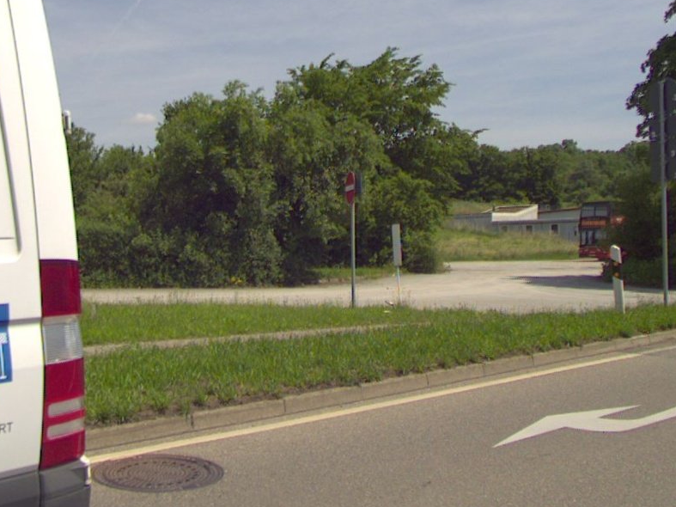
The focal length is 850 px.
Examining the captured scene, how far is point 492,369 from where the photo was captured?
9.58 metres

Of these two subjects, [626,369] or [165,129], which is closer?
[626,369]

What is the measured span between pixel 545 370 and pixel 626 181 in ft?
87.9

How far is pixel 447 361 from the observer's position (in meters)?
9.13

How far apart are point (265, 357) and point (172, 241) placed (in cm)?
1595

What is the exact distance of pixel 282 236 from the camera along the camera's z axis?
26132mm

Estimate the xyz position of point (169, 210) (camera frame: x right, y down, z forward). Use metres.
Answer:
(-5.20, -1.26, 25.75)

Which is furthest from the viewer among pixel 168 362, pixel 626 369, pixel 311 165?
pixel 311 165

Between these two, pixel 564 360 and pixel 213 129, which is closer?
pixel 564 360

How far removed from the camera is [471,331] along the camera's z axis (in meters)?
10.5

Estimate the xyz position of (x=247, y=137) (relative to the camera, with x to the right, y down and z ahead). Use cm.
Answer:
(-273, -333, 2529)

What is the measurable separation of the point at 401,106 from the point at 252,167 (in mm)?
16801

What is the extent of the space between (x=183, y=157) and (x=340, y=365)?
16523mm

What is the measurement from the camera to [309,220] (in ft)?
82.6

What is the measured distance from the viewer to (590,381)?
9148 millimetres

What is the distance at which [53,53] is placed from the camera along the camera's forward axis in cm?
246

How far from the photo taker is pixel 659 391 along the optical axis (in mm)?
8728

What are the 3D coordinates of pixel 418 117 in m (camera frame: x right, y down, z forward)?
(3.35, -5.73, 38.33)

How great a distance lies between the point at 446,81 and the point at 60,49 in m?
37.9

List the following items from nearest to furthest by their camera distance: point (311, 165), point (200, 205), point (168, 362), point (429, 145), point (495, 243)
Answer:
point (168, 362) → point (200, 205) → point (311, 165) → point (429, 145) → point (495, 243)

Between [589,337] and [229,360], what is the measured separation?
5.48m

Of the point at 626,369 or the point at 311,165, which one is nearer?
the point at 626,369

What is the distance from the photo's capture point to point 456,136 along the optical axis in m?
41.8
